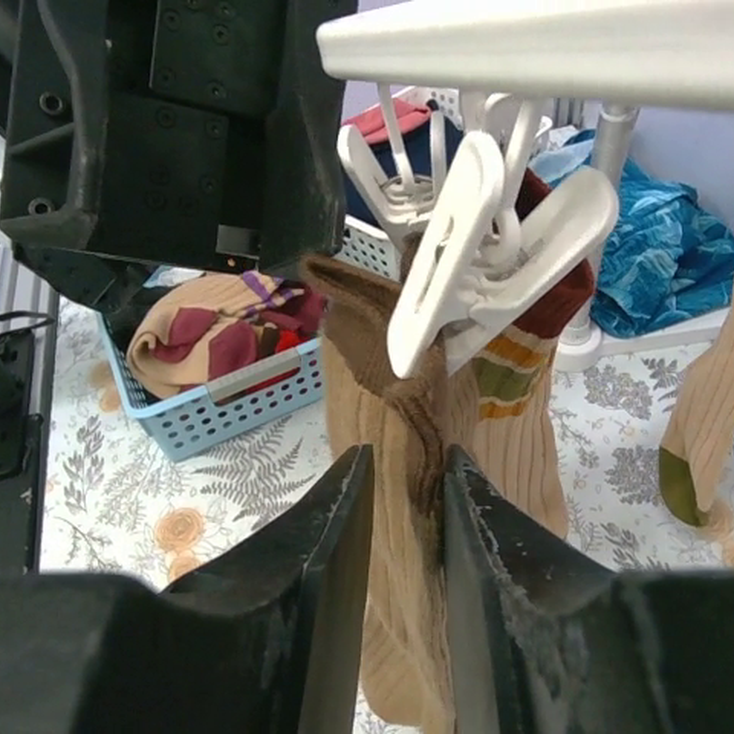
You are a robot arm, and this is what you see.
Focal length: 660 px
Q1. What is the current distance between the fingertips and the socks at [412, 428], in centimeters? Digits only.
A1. 0.9

